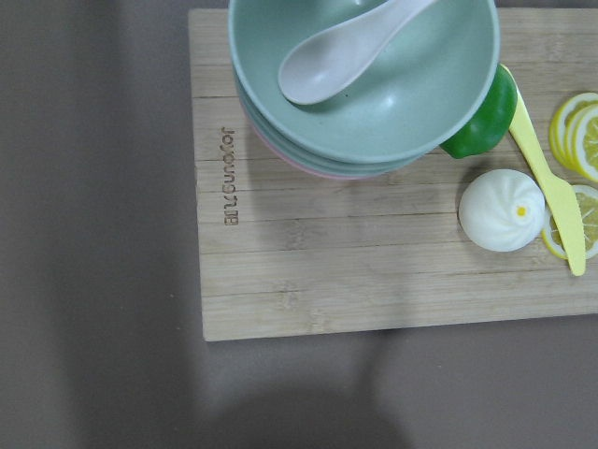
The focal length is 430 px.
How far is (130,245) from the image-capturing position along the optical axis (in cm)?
32.1

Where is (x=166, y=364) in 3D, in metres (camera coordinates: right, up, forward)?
(-0.101, -0.107, 0.326)

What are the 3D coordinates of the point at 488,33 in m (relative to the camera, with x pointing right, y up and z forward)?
(0.096, 0.097, 0.220)

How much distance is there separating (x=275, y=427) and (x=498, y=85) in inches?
11.57

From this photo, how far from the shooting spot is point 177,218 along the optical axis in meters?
0.324

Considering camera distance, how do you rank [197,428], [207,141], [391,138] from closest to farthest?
[391,138], [207,141], [197,428]

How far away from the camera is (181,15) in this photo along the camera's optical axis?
320 mm

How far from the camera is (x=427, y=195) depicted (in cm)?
32.5

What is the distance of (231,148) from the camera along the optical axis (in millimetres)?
310

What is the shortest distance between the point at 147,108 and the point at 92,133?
43mm

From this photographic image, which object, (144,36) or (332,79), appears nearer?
(332,79)

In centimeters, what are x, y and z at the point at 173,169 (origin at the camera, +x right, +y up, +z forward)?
(-9.5, 4.0, 32.2)

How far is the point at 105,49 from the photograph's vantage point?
12.42 inches

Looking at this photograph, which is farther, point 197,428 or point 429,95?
point 197,428

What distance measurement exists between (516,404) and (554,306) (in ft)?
0.286

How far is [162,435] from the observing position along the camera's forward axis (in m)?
0.328

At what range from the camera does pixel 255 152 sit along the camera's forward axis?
1.023ft

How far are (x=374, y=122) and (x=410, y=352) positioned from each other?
18.9 centimetres

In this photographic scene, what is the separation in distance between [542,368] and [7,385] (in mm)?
415

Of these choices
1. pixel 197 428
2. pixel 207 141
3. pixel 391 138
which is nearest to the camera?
pixel 391 138

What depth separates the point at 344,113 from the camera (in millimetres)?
261

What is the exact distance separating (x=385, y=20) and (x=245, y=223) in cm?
16.0

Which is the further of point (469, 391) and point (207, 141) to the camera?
point (469, 391)
